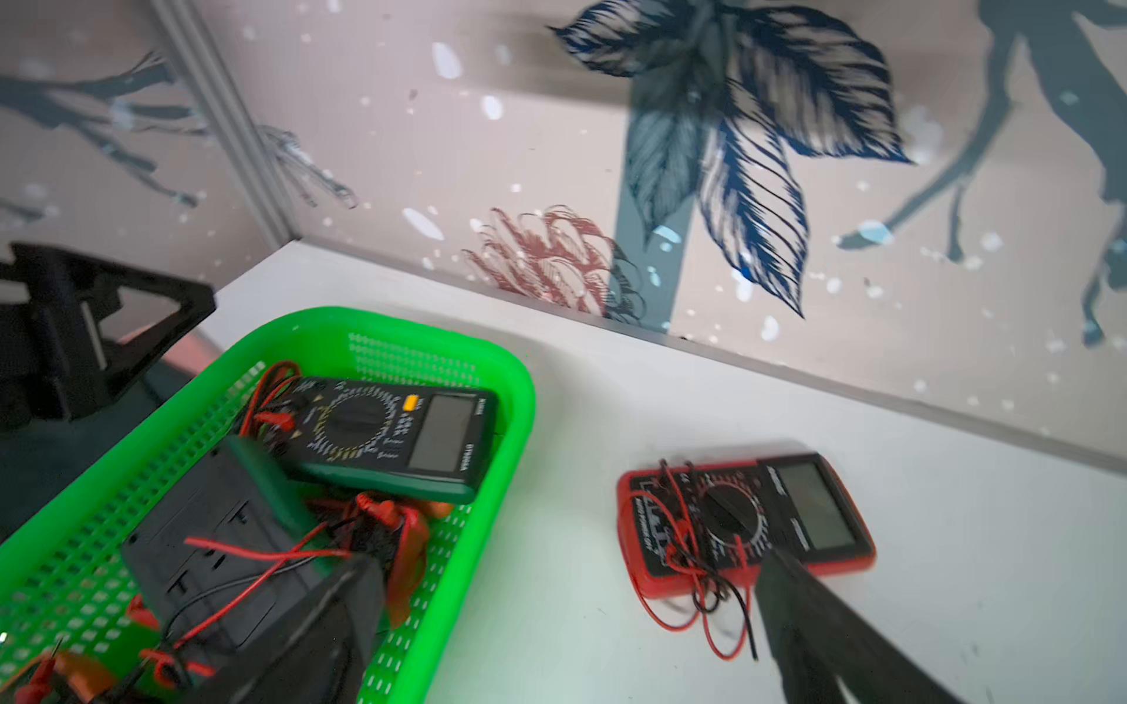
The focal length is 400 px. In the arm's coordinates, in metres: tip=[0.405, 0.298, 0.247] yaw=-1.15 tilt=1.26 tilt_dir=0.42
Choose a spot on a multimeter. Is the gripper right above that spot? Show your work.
Multimeter: at (776, 502)
Where the gripper would land: (562, 701)
Error right in the picture ~ 0.168 m
Error up in the picture ~ 0.112 m
Picture right, in the arm's axes = (cos(yaw), sin(yaw)) = (cos(-1.15), sin(-1.15)) = (0.408, -0.913)
Picture up, in the arm's axes = (-sin(yaw), cos(yaw)) = (0.913, 0.408)
Move = error right * picture right + error up * picture up = 0.168 * (0.408, -0.913) + 0.112 * (0.913, 0.408) = (0.171, -0.108) m
Target = tip + move = (0.405, 0.298) + (0.171, -0.108) = (0.576, 0.190) m
Length of the move = sqrt(0.171**2 + (-0.108)**2) = 0.202 m
Lined up (within 0.02 m)? 0.202 >= 0.02, so no
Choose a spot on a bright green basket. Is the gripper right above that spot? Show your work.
Bright green basket: at (111, 494)
Where the gripper would land: (562, 701)
Error right in the picture ~ -0.300 m
Error up in the picture ~ 0.086 m
Picture right, in the arm's axes = (cos(yaw), sin(yaw)) = (cos(-1.15), sin(-1.15)) = (0.408, -0.913)
Picture up, in the arm's axes = (-sin(yaw), cos(yaw)) = (0.913, 0.408)
Move = error right * picture right + error up * picture up = -0.300 * (0.408, -0.913) + 0.086 * (0.913, 0.408) = (-0.044, 0.309) m
Target = tip + move = (0.405, 0.298) + (-0.044, 0.309) = (0.361, 0.607) m
Length of the move = sqrt((-0.044)**2 + 0.309**2) = 0.312 m
Lined up (within 0.02 m)? 0.312 >= 0.02, so no
